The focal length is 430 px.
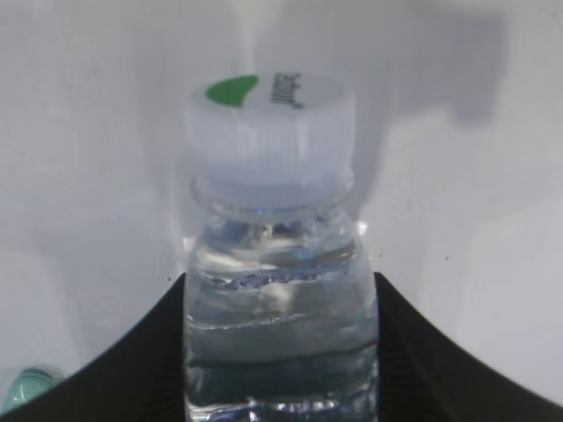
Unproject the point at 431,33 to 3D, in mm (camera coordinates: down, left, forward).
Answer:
(-39, -36, 106)

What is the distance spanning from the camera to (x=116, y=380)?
2.77 inches

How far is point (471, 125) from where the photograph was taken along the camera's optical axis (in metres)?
0.12

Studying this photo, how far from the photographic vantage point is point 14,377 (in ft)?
0.51

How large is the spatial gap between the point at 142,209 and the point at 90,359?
67 millimetres

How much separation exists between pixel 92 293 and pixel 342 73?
0.336ft

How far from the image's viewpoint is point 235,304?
0.10m

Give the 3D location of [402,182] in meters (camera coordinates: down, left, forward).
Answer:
(-0.004, -0.035, 0.126)

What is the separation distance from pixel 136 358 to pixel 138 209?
5.6cm

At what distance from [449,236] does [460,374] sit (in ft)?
0.23

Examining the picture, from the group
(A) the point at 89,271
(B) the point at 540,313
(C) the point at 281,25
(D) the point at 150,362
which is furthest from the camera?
(B) the point at 540,313

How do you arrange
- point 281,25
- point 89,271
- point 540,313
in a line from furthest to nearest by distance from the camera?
point 540,313
point 89,271
point 281,25

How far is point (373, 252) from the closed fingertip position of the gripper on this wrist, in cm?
3.5

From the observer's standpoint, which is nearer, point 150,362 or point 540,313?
point 150,362

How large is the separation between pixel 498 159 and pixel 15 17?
128mm

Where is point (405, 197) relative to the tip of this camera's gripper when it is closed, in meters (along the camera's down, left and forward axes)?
(-0.025, -0.037, 0.008)

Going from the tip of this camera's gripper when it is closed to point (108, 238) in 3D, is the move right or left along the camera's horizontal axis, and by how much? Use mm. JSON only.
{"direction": "left", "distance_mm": 51}

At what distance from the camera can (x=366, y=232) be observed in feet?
0.44

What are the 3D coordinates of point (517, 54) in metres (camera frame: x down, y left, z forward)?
(-0.035, -0.059, 0.109)

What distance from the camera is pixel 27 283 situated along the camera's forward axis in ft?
0.44

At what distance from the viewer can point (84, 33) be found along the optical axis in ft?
0.33

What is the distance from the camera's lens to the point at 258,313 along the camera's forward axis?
97 mm

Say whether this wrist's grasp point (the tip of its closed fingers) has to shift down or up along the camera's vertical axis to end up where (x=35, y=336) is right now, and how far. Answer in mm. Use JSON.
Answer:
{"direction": "down", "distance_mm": 22}

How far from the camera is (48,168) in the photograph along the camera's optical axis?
0.12 m

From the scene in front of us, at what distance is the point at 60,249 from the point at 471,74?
0.412 feet

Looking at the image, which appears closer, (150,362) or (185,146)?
(150,362)

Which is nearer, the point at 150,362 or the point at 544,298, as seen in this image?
the point at 150,362
